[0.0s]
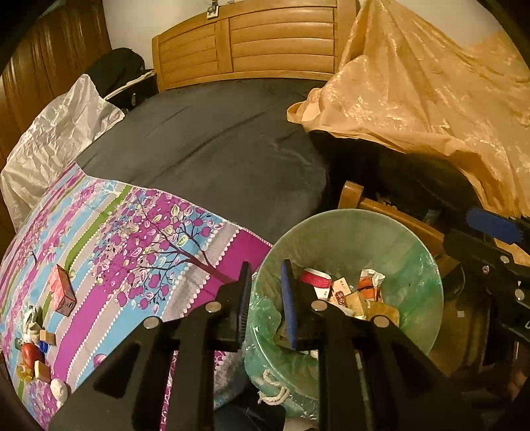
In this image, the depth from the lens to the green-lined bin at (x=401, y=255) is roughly 0.25 metres.
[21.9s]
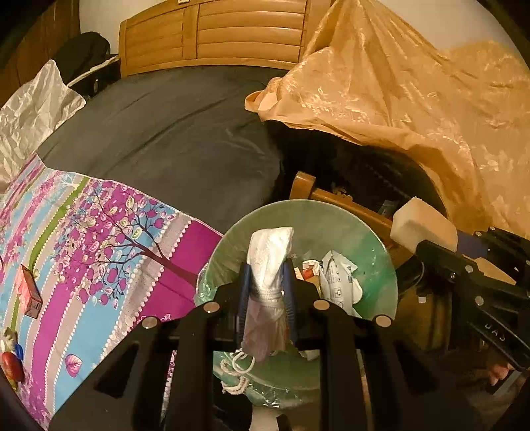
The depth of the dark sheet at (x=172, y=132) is 0.48 metres.
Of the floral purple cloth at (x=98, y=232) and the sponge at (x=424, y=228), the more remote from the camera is the floral purple cloth.
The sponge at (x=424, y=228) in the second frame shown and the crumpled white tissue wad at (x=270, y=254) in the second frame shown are 0.12 metres apart.
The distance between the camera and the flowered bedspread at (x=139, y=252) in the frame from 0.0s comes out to 0.33 metres.
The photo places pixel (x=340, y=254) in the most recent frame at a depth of 0.31 metres.
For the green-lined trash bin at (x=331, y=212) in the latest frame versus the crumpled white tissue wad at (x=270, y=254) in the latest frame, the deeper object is the green-lined trash bin.
